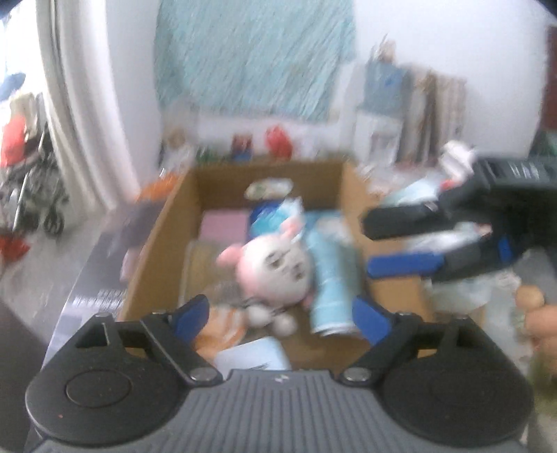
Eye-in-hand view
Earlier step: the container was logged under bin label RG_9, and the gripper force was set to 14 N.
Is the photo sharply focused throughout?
No, the photo is noticeably blurry, particularly in the background.
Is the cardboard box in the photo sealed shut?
No, the cardboard box is open at the top, and its contents are visible.
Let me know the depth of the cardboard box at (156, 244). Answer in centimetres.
28.9 cm.
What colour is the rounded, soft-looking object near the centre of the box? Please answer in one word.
Pink
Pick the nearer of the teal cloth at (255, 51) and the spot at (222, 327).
The spot at (222, 327).
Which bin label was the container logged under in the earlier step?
The container was logged under bin label RG_9.
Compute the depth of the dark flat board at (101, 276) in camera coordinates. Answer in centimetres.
42.7 cm.
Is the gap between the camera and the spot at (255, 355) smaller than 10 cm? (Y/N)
N.
